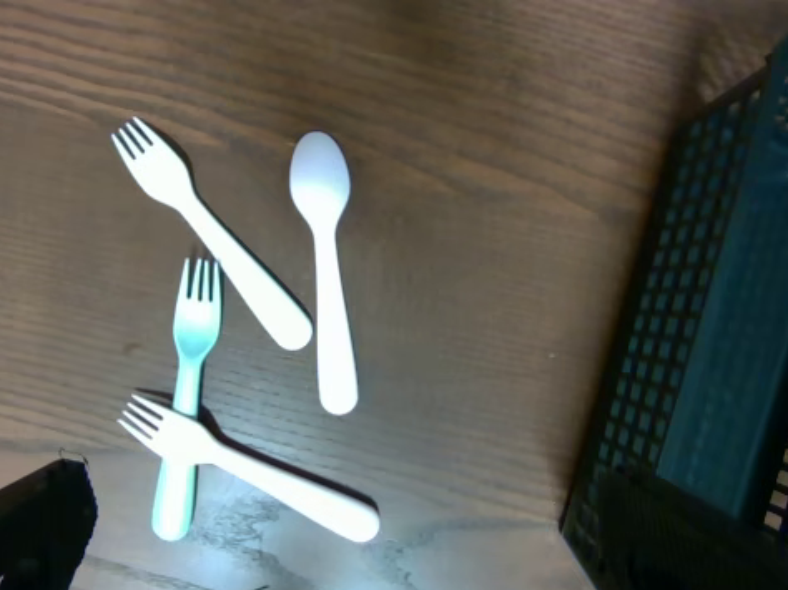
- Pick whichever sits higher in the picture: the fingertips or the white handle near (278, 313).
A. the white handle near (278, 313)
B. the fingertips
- A
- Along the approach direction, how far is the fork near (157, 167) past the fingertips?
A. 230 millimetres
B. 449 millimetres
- A
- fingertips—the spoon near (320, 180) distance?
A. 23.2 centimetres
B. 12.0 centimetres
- A
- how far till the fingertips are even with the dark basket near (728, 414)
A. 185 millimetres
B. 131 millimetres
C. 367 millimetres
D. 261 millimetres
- A
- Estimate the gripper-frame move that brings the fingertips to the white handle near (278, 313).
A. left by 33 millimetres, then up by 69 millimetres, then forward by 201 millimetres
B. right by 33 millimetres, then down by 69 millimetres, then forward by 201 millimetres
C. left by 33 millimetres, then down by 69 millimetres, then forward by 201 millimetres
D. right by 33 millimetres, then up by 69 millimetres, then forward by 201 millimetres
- C
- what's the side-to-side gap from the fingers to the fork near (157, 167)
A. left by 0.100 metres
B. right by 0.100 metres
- A
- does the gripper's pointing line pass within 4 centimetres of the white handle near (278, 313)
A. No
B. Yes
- A
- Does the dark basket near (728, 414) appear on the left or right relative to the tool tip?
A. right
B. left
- A
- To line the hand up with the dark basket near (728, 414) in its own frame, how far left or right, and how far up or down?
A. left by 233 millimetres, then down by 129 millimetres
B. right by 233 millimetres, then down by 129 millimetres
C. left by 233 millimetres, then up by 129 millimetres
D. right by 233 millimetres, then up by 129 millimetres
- B
